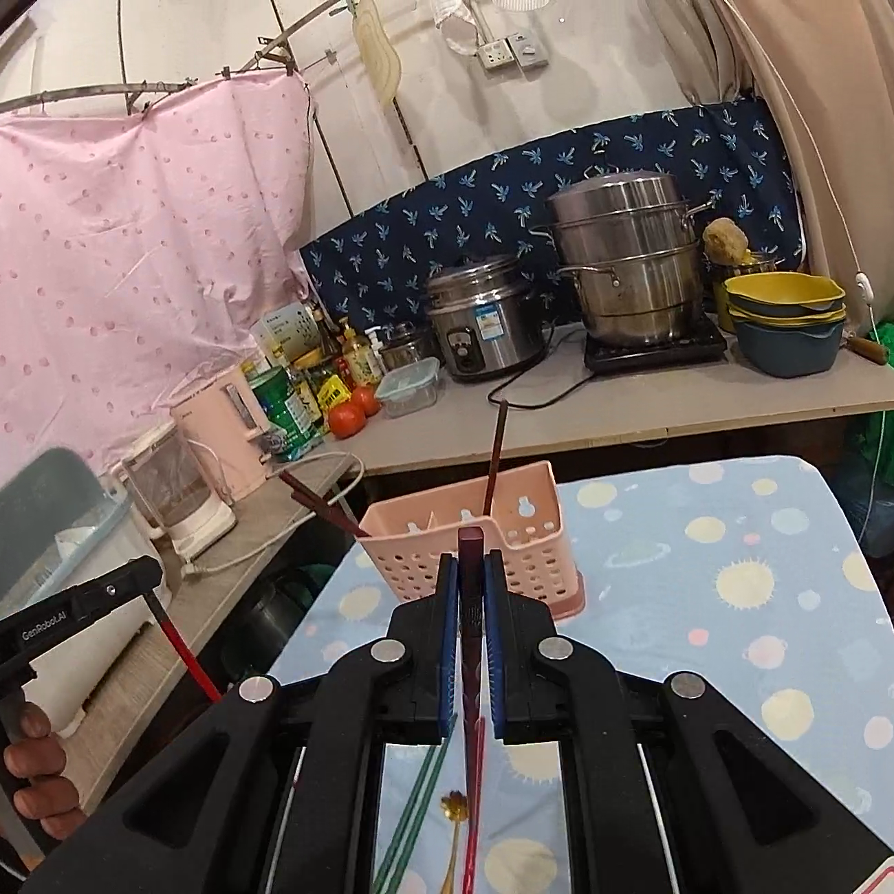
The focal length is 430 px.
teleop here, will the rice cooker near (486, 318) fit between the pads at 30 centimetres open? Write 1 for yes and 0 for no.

1

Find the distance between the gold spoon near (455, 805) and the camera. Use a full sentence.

Looking through the camera, the gold spoon near (455, 805) is about 25.6 centimetres away.

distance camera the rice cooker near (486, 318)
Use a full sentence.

The rice cooker near (486, 318) is at a depth of 87.4 centimetres.

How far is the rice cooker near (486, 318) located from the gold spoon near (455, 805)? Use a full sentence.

Between the rice cooker near (486, 318) and the gold spoon near (455, 805), the distance is 84.8 centimetres.

